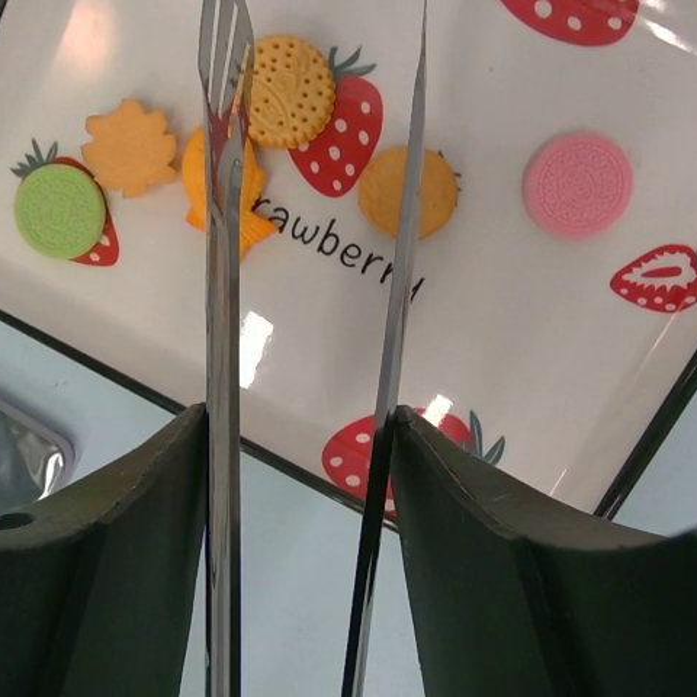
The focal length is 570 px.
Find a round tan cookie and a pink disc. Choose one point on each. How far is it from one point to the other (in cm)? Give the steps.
Round tan cookie: pixel (292, 76), depth ~ 24.8 cm
Pink disc: pixel (580, 177), depth ~ 24.8 cm
Difference across the image ~ 13.4 cm
Depth difference = 24.8 - 24.8 = 0.0 cm
Total distance = sqrt(difference across the image**2 + depth difference**2) = sqrt(13.4**2 + 0.0**2) = 13.4 cm
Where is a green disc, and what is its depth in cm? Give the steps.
Location: (60, 209)
Edge pixels: (60, 164), (60, 257)
Span in the image = 257 - 164 = 93 px
Real span ~ 4.3 cm
Depth = focal length * real span / span in the image = 570 * 4.3 / 93 = 26.4 cm
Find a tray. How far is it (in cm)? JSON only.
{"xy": [540, 369], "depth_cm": 26.2}
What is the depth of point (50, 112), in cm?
27.0
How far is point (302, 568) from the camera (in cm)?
29.0
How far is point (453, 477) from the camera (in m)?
0.095
